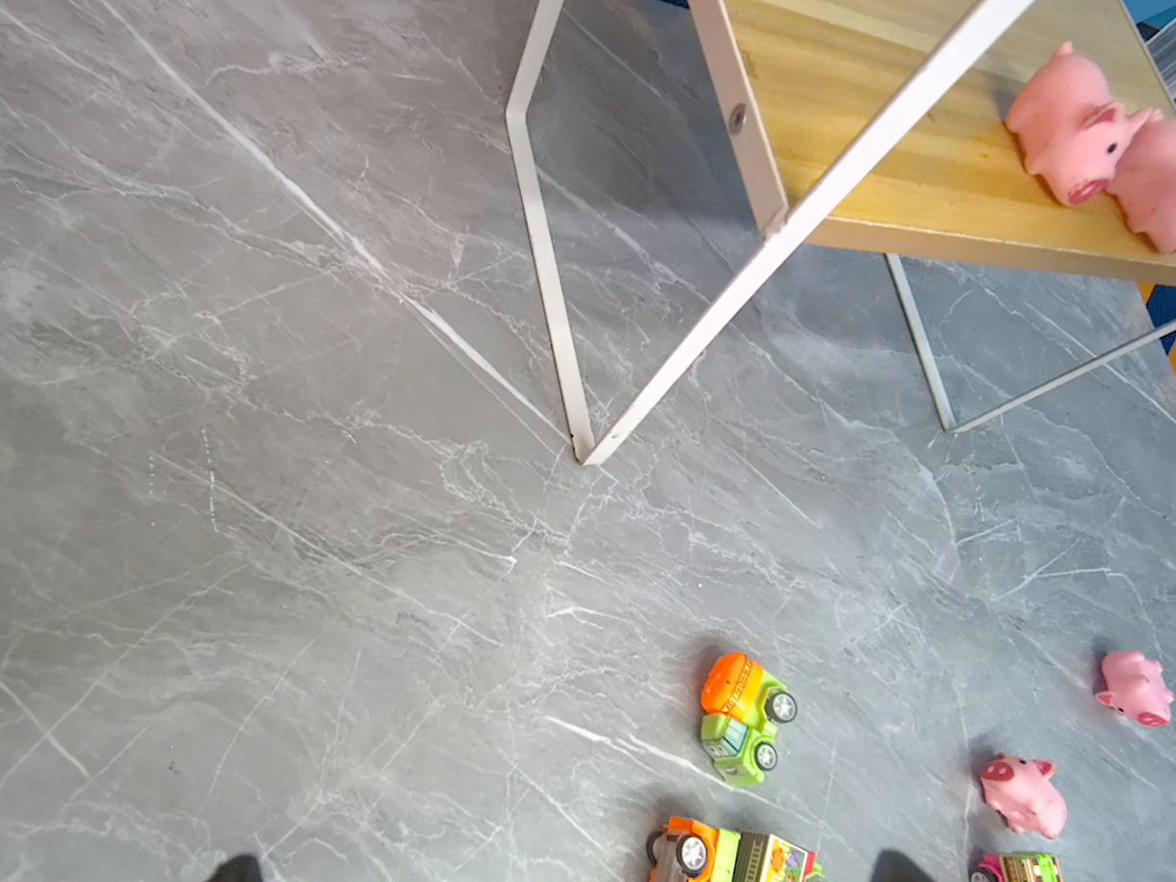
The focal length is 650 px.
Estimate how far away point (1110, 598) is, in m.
0.464
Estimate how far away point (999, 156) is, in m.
0.242
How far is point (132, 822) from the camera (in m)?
0.217
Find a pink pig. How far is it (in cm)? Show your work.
Position in the image: (1072, 127)
Edges: (1024, 90), (1116, 163)
Size in the image = sqrt((1116 - 1024)^2 + (163 - 90)^2) = 117 px
Physical size ≈ 4.1 cm
Distance from the camera = focal length * physical size / size in the image = 650 * 4.1 / 117 = 22.8 cm
